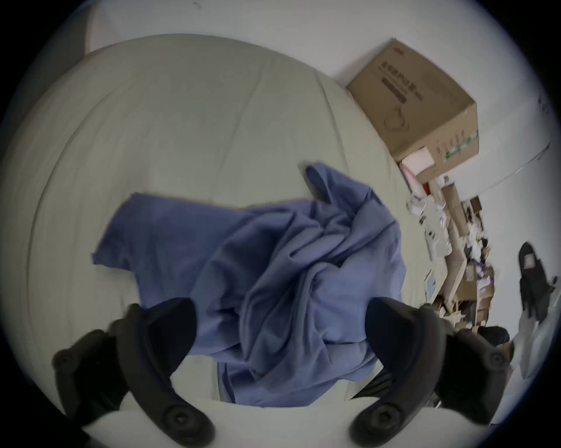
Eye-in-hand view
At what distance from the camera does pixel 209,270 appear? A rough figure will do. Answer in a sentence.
It's roughly 13 cm from the lens.
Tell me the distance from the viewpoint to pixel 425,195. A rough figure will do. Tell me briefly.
Estimated at 70 cm.
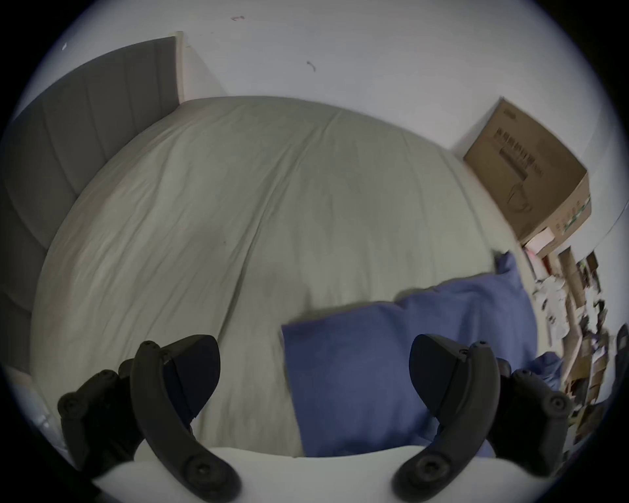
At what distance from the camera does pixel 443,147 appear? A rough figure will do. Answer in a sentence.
It's roughly 72 cm from the lens.
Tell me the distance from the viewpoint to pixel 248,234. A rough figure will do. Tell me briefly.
Estimated at 22 cm.
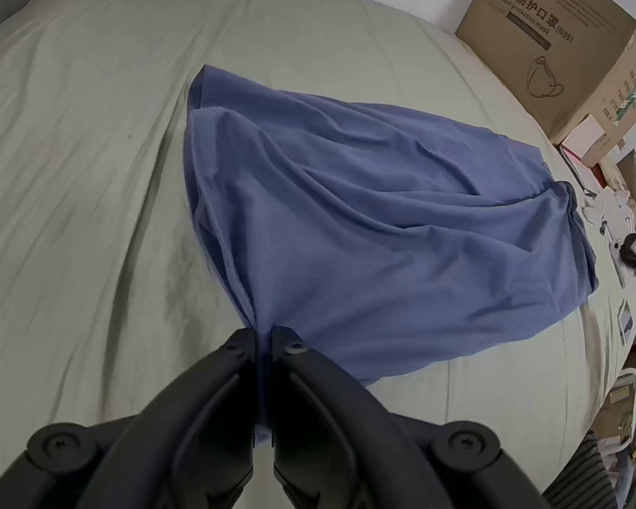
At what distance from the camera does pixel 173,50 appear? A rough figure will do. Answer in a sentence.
It's roughly 26 cm from the lens.
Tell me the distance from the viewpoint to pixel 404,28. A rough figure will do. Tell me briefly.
Estimated at 57 cm.
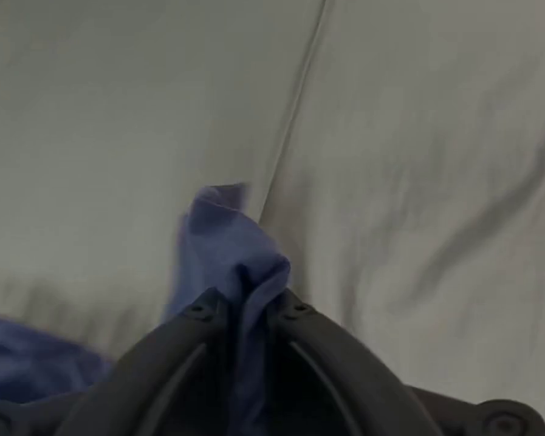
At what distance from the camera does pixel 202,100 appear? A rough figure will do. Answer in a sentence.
It's roughly 31 cm from the lens.
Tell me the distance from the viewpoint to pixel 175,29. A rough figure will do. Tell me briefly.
Estimated at 36 cm.
